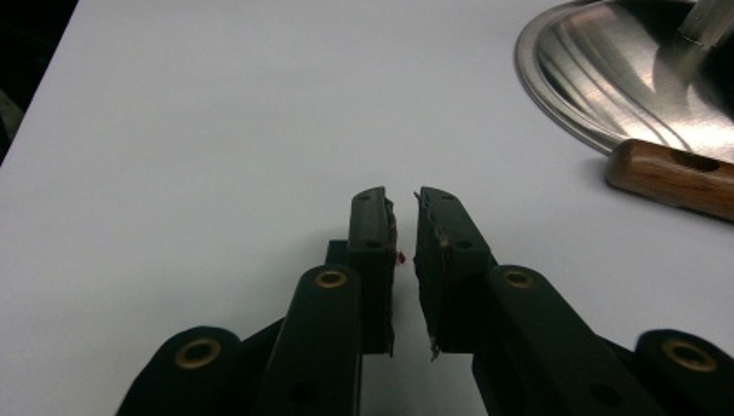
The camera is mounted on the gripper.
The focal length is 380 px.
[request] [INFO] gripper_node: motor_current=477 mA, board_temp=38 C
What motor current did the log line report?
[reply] The log line reported a motor current of 477 mA.
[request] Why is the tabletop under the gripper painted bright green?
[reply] It isn't green; it's white.
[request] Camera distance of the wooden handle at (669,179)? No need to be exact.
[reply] 13 centimeters.
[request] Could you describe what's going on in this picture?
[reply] A dark two-fingered gripper reaches in from the bottom over a plain white surface, with its fingers slightly apart and nothing clearly held between them. On the right are a shiny round metal object that looks like a lid and part of a brown wooden handle.
